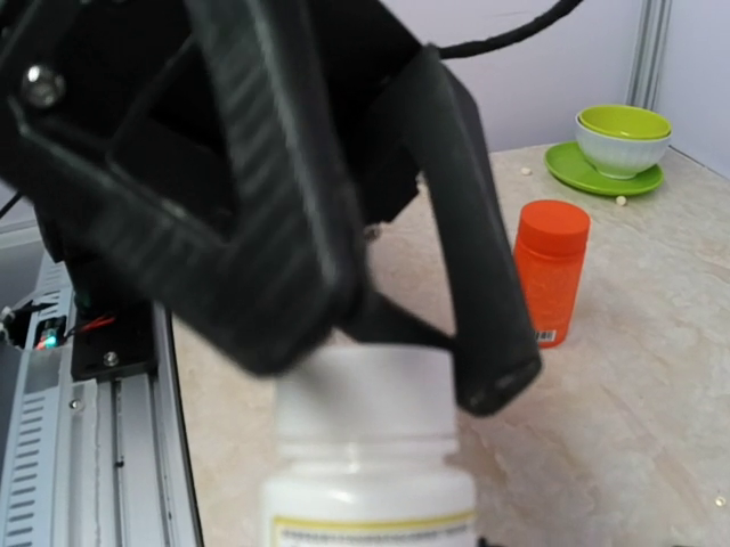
how far away is the point at (143,459) from the camera in this shot
Report lengths in mm. Format: JSON
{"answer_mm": 367}
How far from the point at (413,125) is the white bottle at (371,450)? Report lengths in mm. Format: JSON
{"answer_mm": 75}
I'm trying to figure out if the white bottle at (371,450) or the point at (510,507) is closer to the camera. Which? Format: JSON
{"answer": "white bottle at (371,450)"}
depth from camera for the point at (307,515)
Report lengths in mm. Format: JSON
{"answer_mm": 73}
What's the distance from my viewpoint to the point at (413,391)? Report lengths in mm. Format: JSON
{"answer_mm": 79}
I need to know: is the point at (470,166) over 200 millimetres from the camera? Format: JSON
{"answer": false}
